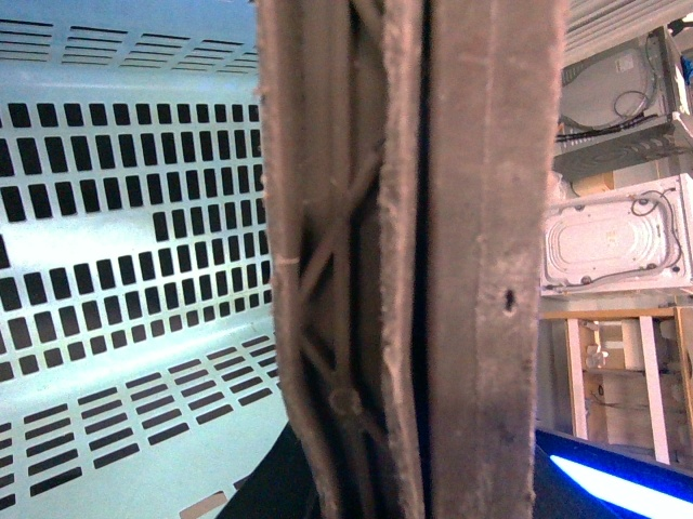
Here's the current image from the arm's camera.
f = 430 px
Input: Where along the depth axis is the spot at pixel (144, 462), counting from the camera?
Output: ~245 mm
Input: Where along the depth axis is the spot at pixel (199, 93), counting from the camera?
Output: ~288 mm
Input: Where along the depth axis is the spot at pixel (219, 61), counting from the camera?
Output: ~260 mm
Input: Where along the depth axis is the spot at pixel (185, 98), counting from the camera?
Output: ~284 mm
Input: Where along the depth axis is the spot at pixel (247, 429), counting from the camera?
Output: ~265 mm
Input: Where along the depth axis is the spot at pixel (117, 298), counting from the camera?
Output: ~295 mm
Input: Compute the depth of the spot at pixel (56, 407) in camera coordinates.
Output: ~284 mm
